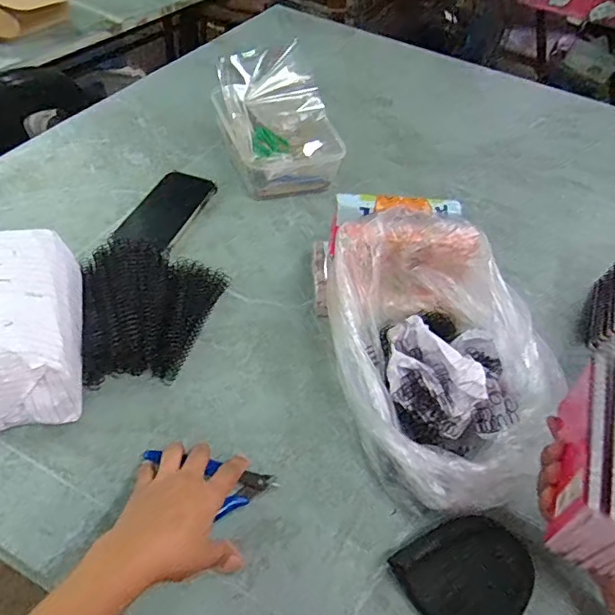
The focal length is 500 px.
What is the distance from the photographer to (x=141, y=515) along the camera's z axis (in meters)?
0.35

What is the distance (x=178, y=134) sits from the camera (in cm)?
85.7

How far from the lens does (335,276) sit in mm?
542

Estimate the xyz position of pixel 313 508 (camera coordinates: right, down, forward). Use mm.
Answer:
(6, 185, 465)

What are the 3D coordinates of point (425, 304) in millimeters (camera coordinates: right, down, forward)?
(145, -3, 614)

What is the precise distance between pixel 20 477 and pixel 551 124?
1093mm

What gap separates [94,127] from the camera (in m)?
0.85

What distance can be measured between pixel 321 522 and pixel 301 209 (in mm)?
451

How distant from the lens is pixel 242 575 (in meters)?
0.42

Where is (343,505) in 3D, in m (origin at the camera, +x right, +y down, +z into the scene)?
(0.034, 0.186, 0.470)

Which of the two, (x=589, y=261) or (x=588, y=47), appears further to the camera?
(x=588, y=47)

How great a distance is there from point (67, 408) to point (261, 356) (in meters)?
0.20

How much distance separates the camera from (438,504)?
0.44m

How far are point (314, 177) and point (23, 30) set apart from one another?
1.04 metres

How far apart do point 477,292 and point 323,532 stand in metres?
0.29

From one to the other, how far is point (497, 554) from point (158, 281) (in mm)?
439

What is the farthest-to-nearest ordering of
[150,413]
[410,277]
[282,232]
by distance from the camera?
[282,232], [410,277], [150,413]

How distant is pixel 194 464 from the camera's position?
42.1 cm

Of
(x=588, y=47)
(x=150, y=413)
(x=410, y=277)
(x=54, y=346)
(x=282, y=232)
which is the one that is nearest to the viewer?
(x=54, y=346)

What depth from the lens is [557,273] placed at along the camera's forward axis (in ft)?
2.37

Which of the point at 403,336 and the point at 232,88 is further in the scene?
the point at 232,88

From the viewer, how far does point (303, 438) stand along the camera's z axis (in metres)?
0.51

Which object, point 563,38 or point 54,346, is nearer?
point 54,346
